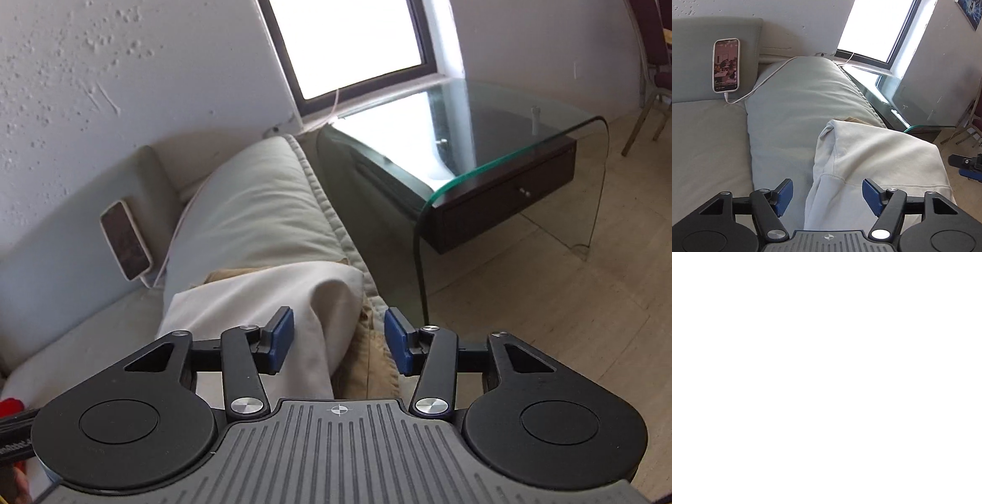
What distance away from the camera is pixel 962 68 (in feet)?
3.911

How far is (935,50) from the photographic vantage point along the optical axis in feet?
3.094

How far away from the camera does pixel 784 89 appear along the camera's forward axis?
460mm

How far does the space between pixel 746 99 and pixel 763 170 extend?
0.255m

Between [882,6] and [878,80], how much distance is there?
416 millimetres

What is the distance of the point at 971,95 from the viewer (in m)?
1.612

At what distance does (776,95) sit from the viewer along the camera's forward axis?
450 mm

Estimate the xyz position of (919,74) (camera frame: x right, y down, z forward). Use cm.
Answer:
(60.9, -35.1, 103.7)

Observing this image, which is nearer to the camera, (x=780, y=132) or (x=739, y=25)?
(x=780, y=132)

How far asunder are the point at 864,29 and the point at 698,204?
37.82 inches

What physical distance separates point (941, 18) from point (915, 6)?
185 mm

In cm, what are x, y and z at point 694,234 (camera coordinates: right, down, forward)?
(-5.3, 4.1, 4.6)

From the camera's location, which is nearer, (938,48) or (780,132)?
(780,132)

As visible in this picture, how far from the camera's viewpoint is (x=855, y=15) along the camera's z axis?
2.437ft

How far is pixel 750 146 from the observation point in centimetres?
37.6

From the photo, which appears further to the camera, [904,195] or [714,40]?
[714,40]

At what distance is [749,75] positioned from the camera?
1.540ft

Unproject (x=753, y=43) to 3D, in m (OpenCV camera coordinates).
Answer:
(-0.215, -0.246, 0.449)

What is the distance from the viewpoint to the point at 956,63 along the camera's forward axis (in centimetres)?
110.7

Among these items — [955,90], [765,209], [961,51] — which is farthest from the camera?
[955,90]

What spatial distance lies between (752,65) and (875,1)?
0.688 m

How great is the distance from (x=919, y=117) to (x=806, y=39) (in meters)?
0.563

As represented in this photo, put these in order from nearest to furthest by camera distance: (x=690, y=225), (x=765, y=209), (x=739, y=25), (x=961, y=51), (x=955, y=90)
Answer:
(x=690, y=225), (x=765, y=209), (x=739, y=25), (x=961, y=51), (x=955, y=90)
